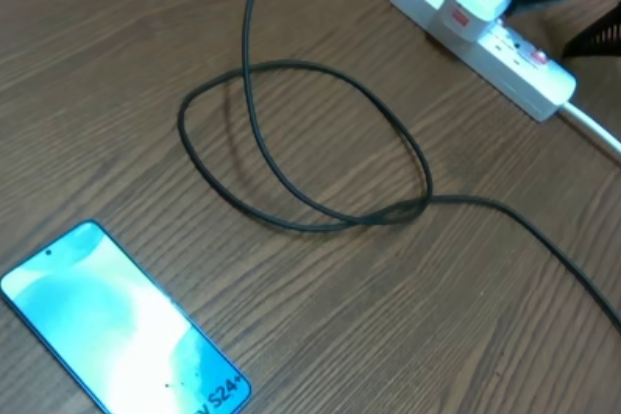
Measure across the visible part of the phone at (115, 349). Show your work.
Physical size ~ 7.4 cm
Edge pixels: (80, 383), (170, 299)
Size in pixels = sqrt((170 - 80)**2 + (383 - 299)**2) = 123 px
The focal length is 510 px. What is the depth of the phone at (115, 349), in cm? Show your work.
Distance from the camera = focal length * physical size / size in pixels = 510 * 7.4 / 123 = 30.7 cm
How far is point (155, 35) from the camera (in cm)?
43.1
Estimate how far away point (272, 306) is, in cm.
34.9
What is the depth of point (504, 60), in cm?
48.6
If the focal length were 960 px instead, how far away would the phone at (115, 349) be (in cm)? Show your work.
Distance from the camera = focal length * physical size / size in pixels = 960 * 7.4 / 123 = 57.8 cm
